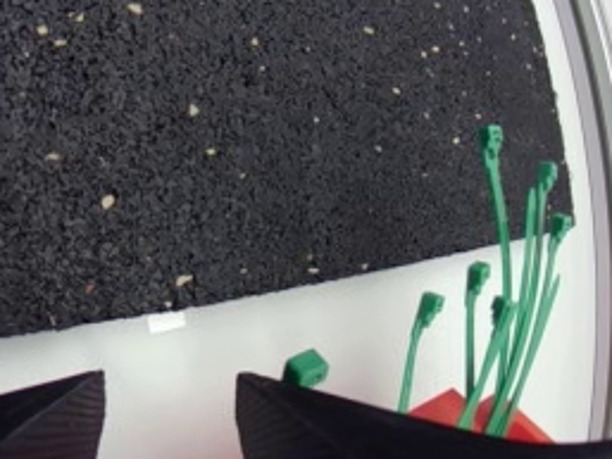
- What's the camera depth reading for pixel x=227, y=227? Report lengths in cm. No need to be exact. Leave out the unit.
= 20
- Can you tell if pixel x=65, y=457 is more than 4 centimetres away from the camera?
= Yes
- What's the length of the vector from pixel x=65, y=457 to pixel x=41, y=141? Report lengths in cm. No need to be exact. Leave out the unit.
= 11
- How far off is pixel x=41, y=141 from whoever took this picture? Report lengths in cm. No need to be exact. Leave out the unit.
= 16
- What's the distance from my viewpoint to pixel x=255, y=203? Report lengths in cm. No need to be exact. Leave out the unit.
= 20
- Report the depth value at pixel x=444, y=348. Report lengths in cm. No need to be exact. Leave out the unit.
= 29
